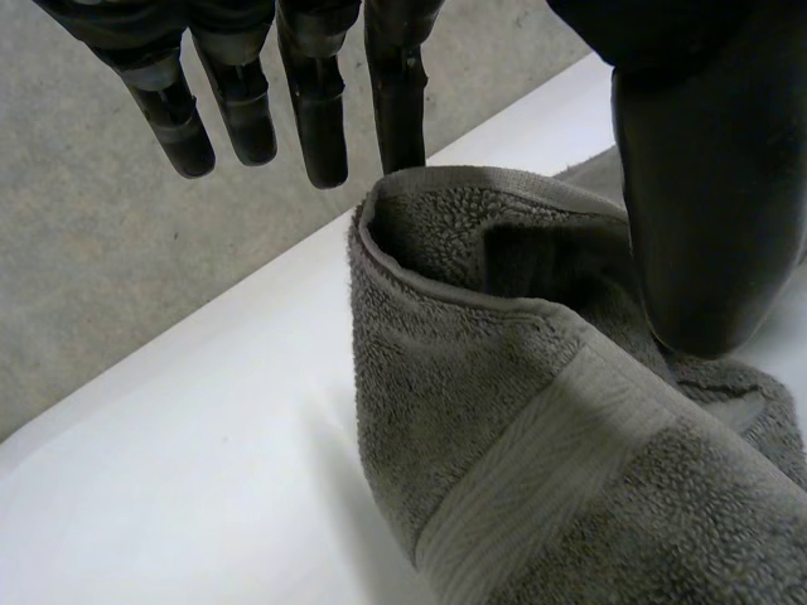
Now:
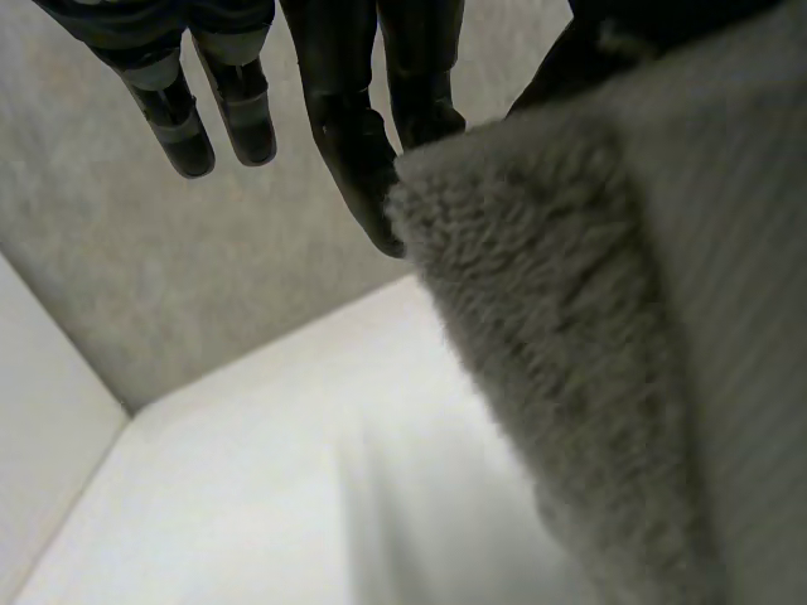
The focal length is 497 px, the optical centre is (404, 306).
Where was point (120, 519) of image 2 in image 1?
out of view
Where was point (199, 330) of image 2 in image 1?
[58, 344]
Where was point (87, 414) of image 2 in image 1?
out of view
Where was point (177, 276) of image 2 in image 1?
[18, 288]
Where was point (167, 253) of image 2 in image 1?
[0, 264]
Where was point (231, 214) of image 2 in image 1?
[73, 211]
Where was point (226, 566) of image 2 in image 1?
[105, 572]
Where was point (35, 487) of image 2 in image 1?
out of view
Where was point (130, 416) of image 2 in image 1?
out of view
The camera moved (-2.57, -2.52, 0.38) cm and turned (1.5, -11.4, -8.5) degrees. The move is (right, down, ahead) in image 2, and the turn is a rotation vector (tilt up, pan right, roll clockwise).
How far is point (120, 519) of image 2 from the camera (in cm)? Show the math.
Match in image 1: out of view, so can't triangulate
Estimated depth ~ 44.4 cm
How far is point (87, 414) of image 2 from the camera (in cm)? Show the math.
Match in image 1: out of view, so can't triangulate
Estimated depth ~ 63.7 cm
